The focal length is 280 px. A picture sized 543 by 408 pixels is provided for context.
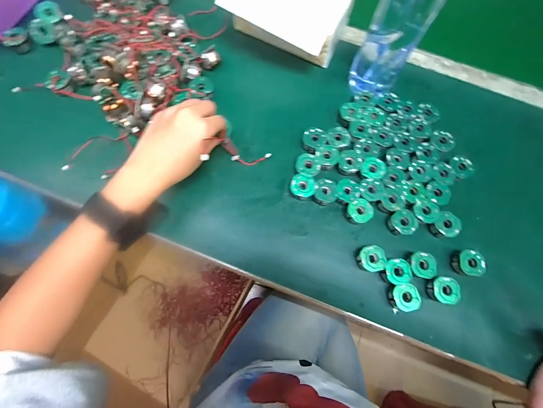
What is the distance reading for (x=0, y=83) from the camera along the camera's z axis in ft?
1.369

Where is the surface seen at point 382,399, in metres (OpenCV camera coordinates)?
(0.423, 0.745, 1.063)

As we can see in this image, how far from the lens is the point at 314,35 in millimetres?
377

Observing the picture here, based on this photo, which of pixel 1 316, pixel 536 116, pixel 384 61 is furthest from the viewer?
pixel 536 116

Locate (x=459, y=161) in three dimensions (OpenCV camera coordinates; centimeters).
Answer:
(25.9, -5.8, 38.5)

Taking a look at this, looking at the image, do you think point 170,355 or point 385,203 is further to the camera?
point 170,355

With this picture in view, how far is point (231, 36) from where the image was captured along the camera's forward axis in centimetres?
44.9

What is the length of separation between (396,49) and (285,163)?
19.4 centimetres

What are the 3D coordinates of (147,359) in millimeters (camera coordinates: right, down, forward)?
(-450, 563, 1009)

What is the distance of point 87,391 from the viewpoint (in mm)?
236

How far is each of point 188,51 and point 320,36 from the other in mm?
192

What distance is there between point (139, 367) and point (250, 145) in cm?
101.0

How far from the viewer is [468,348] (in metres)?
0.329

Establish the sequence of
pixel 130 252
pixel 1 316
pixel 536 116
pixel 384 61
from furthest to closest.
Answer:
pixel 130 252, pixel 536 116, pixel 384 61, pixel 1 316

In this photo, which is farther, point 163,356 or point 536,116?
point 163,356

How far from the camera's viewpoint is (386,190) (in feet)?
1.195

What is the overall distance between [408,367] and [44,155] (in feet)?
4.060

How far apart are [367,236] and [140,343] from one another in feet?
3.182

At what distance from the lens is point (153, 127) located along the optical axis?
11.84 inches

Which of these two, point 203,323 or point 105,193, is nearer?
point 105,193

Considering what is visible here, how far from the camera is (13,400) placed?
0.205 m

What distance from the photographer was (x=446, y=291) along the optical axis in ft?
1.108

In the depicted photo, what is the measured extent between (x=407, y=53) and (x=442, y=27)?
37.18 inches
